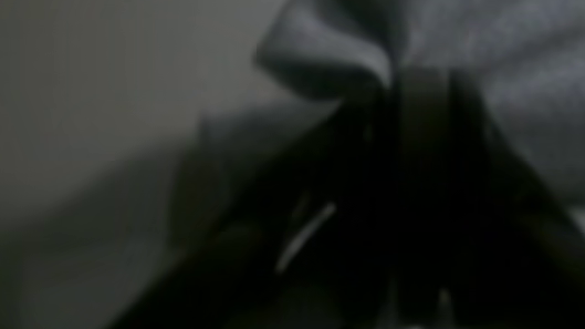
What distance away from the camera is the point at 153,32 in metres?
0.167

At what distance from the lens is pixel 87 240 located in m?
0.158

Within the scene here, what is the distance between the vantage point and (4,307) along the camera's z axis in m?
0.154

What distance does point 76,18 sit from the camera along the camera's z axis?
0.165 m

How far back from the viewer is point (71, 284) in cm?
15.6

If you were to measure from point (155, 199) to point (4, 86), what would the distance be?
44 millimetres

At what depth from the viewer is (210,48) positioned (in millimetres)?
168

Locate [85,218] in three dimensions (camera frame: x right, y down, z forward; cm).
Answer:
(-4.8, 1.3, 15.8)

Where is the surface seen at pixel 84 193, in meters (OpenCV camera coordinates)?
(-0.049, 0.007, 0.159)

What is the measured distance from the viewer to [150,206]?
0.526 feet

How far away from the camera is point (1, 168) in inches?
6.20

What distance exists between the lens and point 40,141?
15.9cm

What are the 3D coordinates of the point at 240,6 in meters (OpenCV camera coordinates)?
(-0.013, -0.044, 0.171)
